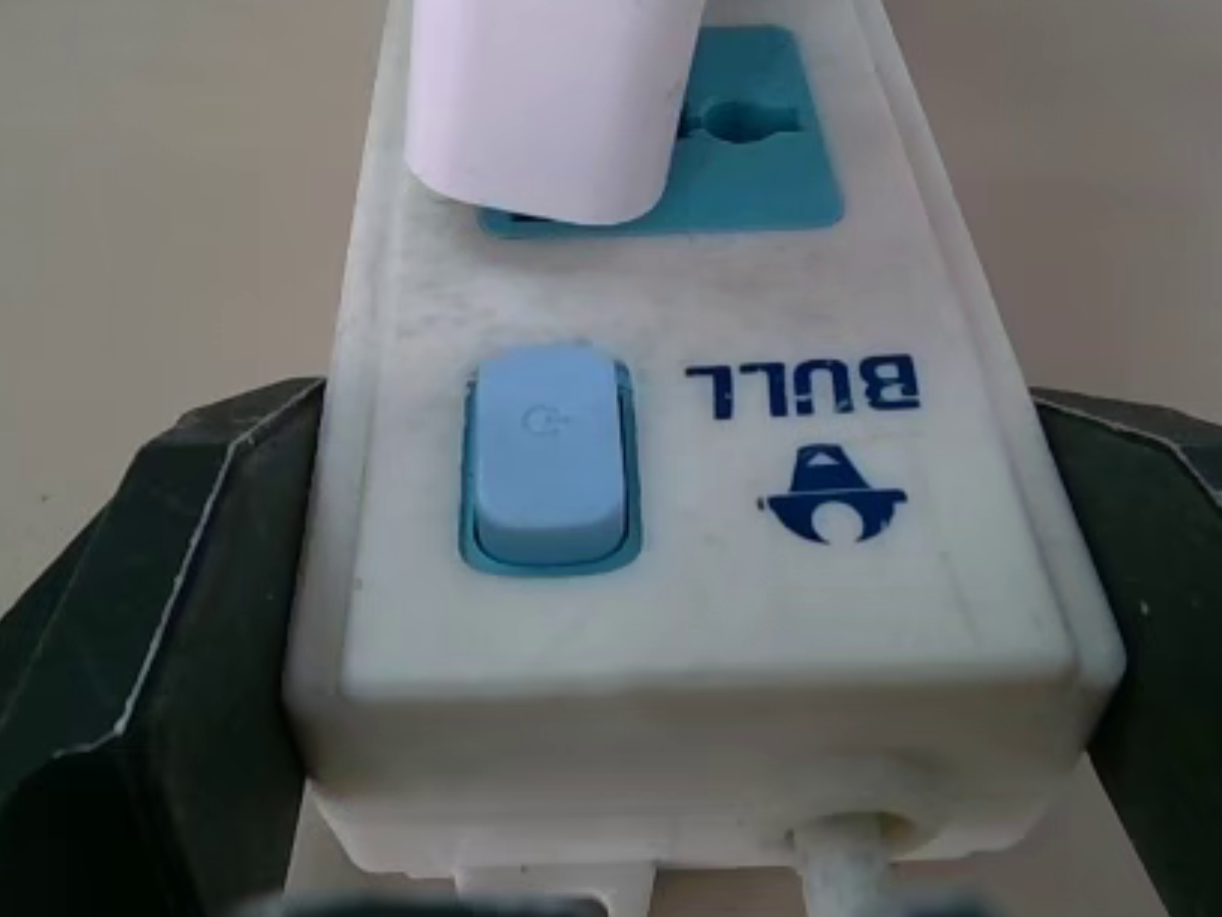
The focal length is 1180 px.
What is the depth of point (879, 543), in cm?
7.9
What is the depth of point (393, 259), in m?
0.098
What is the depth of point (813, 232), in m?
0.098
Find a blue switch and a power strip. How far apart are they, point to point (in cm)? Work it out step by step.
Blue switch: at (549, 498), depth ≈ 8.0 cm
Power strip: at (849, 618), depth ≈ 7.6 cm
Offset in the image plane ≈ 2.1 cm
Depth offset = 8.0 - 7.6 = 0.4 cm
Straight-line distance = √(offset in the image plane² + depth offset²) = √(2.1² + 0.4²) = 2.1 cm
